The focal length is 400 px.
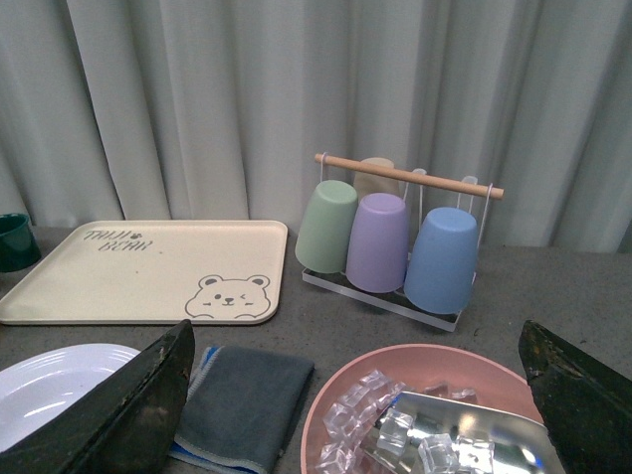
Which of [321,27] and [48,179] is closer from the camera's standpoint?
[321,27]

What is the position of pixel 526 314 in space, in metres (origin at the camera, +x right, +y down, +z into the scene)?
(0.285, 0.105, 0.532)

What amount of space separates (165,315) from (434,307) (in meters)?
0.345

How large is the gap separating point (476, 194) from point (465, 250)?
90 mm

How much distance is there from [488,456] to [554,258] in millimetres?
487

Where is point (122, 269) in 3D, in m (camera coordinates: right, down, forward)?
(-0.302, 0.051, 0.617)

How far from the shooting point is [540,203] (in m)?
0.668

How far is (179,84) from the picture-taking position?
57.7 centimetres

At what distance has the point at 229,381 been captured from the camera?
0.412 m

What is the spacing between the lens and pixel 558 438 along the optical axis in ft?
0.281

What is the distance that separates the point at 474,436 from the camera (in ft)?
0.939

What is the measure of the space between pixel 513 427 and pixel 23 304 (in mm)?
612

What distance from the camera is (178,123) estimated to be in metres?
0.609

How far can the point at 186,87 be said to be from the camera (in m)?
0.581

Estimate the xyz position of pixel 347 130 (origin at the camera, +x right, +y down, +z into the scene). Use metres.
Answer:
(0.052, -0.173, 0.645)

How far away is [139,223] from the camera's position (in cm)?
73.0

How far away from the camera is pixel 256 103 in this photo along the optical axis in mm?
621

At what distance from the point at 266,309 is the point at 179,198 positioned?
30.4 centimetres

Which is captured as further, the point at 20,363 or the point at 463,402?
the point at 20,363

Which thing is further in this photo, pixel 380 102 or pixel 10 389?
pixel 380 102

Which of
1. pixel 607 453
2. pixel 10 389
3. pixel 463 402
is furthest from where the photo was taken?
pixel 10 389

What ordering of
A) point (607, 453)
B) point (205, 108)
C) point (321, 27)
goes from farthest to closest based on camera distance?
point (205, 108)
point (321, 27)
point (607, 453)

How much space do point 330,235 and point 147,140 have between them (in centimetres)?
36.2
